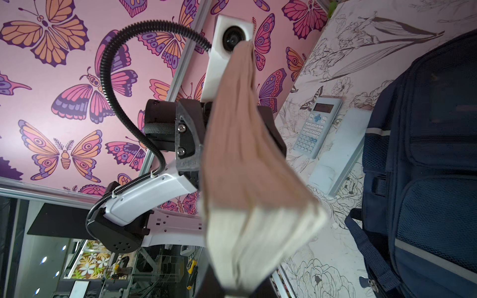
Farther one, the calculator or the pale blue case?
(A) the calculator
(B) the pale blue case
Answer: (A)
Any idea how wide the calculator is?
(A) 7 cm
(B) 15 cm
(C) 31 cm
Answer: (A)
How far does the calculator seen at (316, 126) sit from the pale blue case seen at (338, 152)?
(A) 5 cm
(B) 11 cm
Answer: (B)
